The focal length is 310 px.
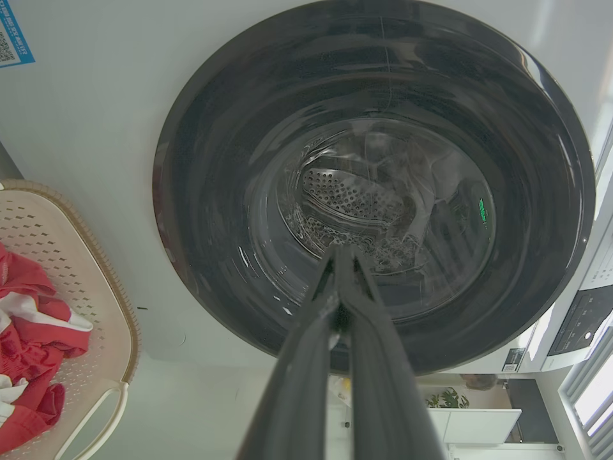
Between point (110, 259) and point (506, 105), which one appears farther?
point (110, 259)

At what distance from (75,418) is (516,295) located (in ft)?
1.861

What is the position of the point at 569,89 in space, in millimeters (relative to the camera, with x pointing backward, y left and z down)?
(-266, -245, -133)

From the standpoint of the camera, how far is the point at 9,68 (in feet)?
1.159

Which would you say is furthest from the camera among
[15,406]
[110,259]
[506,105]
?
[110,259]

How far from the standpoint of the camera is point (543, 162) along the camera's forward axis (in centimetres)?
27.1

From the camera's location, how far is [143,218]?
0.432 metres

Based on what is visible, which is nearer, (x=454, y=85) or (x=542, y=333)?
(x=454, y=85)

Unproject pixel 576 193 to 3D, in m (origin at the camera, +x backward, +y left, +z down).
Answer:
(-0.270, -0.258, -0.035)

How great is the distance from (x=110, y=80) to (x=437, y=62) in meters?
0.322

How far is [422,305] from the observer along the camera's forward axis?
43.1 centimetres

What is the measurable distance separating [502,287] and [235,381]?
104.4 centimetres

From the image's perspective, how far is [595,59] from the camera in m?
0.252

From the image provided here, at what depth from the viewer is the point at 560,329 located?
0.440 m

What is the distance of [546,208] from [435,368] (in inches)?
10.85

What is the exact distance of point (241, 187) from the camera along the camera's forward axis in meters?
0.375

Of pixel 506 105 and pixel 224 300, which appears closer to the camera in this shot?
pixel 506 105

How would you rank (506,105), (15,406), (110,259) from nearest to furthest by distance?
(506,105) → (15,406) → (110,259)

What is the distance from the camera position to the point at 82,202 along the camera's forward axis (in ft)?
1.442

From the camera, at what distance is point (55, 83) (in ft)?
1.158

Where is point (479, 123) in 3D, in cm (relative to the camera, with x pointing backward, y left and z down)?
(-27.7, -16.0, -9.9)

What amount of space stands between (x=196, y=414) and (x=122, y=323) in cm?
60.7

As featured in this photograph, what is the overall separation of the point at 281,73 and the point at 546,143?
248 millimetres
